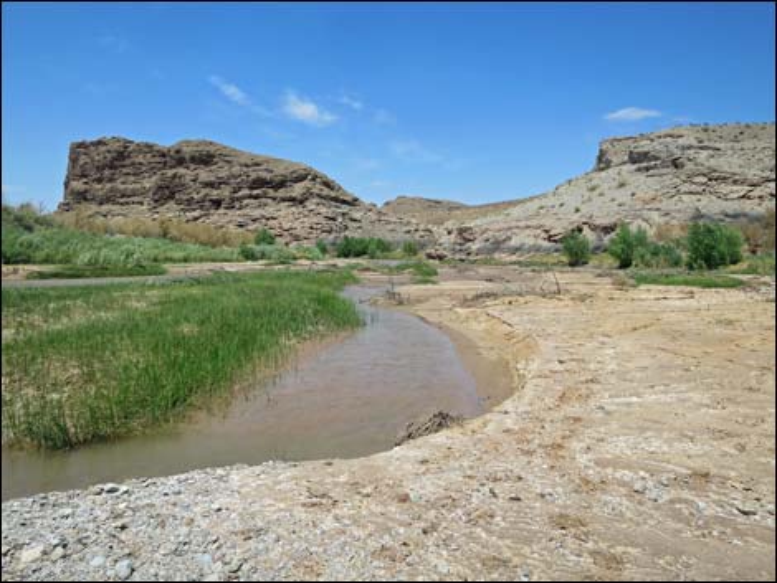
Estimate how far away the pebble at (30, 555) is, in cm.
249.8
